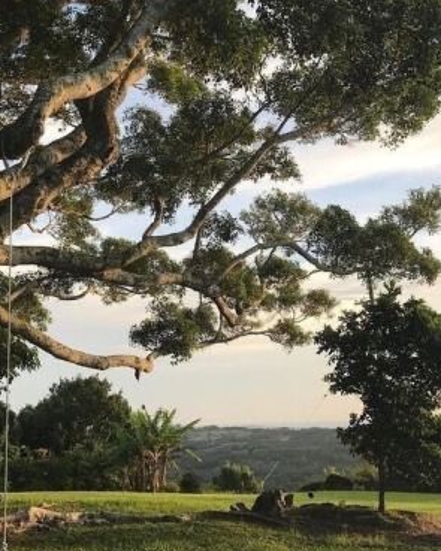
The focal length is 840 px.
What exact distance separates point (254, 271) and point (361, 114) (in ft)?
20.7

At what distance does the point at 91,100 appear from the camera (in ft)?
31.1

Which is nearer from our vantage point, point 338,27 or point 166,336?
point 338,27

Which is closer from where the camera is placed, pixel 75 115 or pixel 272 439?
pixel 75 115

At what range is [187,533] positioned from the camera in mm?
10275

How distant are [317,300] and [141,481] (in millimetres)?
6526

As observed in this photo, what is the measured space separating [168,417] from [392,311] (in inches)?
364

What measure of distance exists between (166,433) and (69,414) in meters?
5.87

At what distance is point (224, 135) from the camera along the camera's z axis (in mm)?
13288

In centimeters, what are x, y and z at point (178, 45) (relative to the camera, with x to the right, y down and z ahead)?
(-57, -314, 1138)

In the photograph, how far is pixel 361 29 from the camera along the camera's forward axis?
938 centimetres

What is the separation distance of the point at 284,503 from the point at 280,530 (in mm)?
1541

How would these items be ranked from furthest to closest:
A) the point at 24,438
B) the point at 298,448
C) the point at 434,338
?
the point at 298,448
the point at 24,438
the point at 434,338

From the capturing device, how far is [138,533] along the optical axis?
33.6ft

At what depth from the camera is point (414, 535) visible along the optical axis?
11.3 metres

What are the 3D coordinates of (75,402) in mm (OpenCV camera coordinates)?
(-4439, 3881, 25875)

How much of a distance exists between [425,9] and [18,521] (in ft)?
26.4

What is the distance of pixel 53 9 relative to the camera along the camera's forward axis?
10.6 meters

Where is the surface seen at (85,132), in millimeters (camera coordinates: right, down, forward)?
(-1510, -1611, 9391)

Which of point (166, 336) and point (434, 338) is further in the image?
point (166, 336)

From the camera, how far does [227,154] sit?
14.1 metres

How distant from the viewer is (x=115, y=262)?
37.2ft

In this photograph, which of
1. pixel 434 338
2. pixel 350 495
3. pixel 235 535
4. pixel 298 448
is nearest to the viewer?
pixel 235 535
